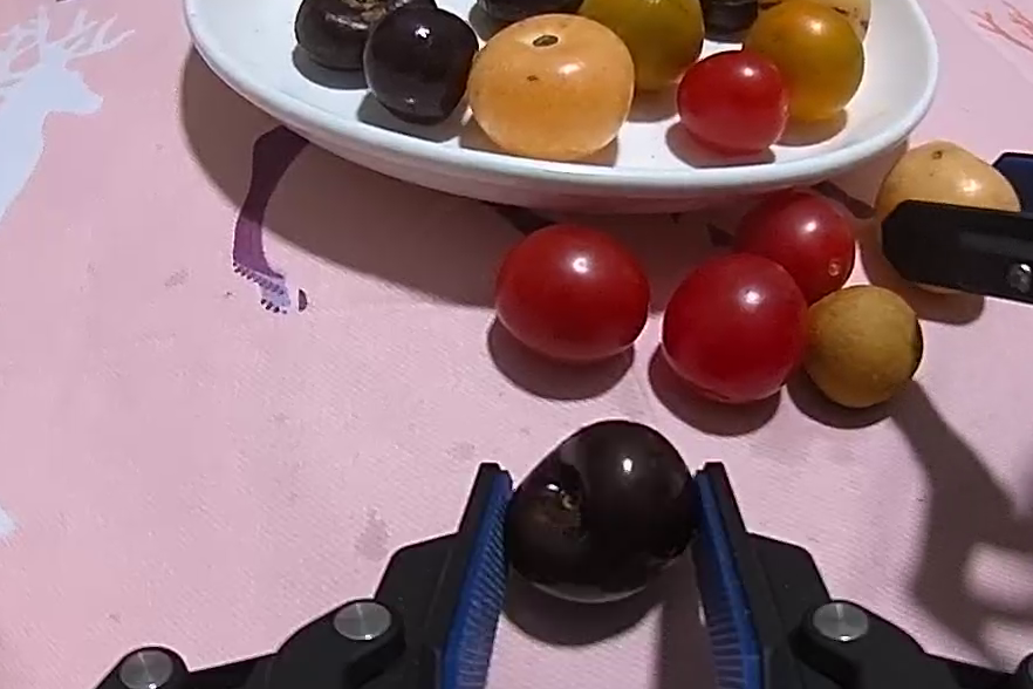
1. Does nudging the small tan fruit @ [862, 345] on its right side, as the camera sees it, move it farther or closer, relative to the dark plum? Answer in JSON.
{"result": "closer"}
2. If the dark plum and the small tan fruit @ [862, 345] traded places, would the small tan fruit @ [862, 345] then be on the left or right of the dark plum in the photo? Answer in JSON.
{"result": "left"}
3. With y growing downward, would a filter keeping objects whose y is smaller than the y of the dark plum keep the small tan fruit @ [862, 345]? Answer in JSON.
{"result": "yes"}
